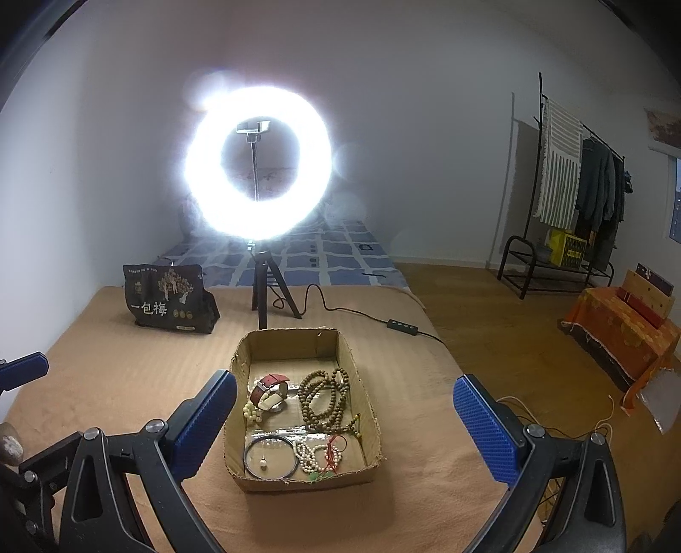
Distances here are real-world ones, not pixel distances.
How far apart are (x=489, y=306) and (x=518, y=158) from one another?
1.29 m

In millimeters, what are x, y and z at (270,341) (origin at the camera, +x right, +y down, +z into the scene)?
(-122, 77, 428)

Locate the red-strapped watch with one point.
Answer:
[269,390]

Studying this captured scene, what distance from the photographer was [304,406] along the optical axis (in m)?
0.35

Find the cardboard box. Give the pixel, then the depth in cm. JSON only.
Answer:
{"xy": [365, 397], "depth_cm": 31.6}

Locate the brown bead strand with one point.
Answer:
[324,399]

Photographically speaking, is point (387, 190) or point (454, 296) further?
point (387, 190)

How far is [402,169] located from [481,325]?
1.10 m

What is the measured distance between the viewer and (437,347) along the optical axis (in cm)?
51.7

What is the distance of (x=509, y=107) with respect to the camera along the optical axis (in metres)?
1.32

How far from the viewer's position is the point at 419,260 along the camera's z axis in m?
1.90

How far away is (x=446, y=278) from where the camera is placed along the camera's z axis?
1.73 metres

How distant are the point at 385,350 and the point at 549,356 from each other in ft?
3.51

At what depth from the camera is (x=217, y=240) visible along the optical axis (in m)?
1.12

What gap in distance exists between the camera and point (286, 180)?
1.10 m

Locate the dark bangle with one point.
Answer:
(270, 457)

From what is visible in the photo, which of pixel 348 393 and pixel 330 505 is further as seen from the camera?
pixel 348 393

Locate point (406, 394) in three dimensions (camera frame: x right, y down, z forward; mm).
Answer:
(103, 161, 397)

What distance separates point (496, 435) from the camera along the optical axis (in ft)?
0.22

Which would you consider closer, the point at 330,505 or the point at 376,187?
the point at 330,505

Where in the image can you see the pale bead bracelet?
(311, 457)

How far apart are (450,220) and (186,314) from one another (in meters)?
1.81
